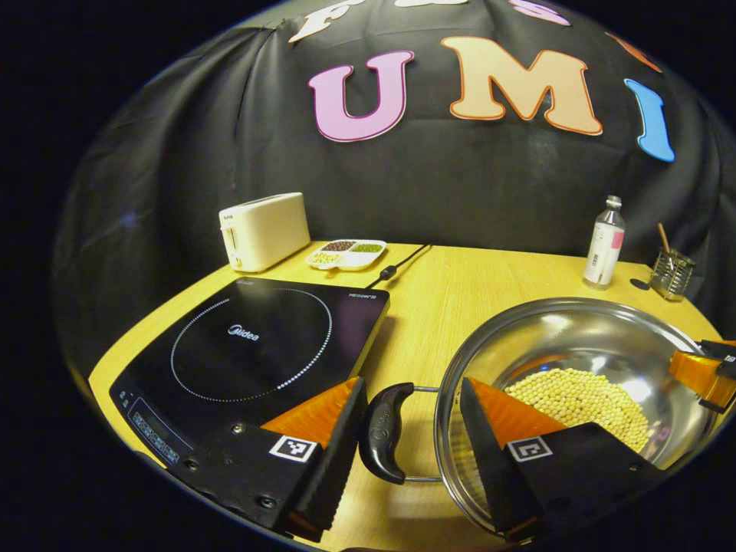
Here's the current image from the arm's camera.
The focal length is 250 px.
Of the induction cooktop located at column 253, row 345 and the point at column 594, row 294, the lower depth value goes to the induction cooktop located at column 253, row 345.
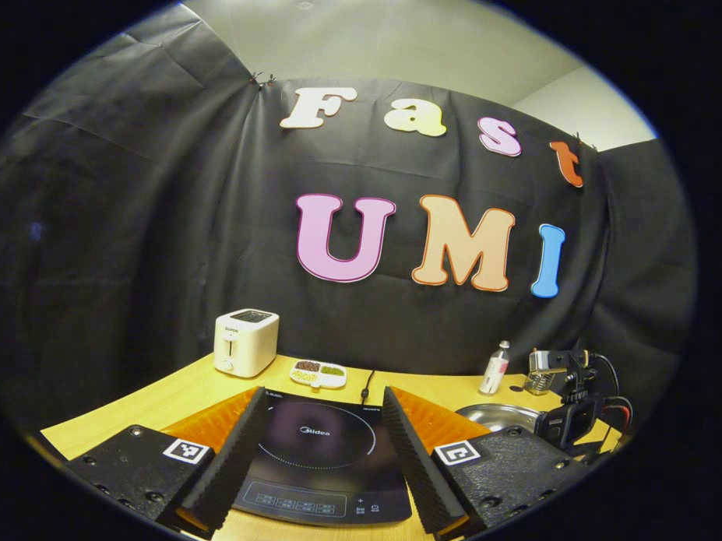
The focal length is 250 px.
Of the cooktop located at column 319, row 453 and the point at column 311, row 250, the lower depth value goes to the cooktop located at column 319, row 453.
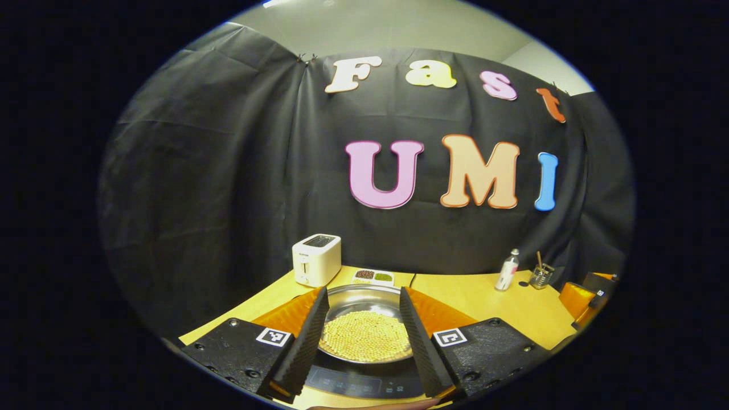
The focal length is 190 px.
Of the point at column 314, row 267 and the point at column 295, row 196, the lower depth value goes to the point at column 314, row 267.
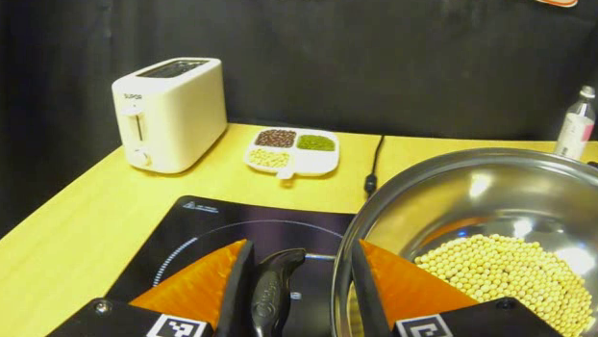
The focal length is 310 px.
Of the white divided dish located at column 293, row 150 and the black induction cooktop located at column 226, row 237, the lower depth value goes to the black induction cooktop.
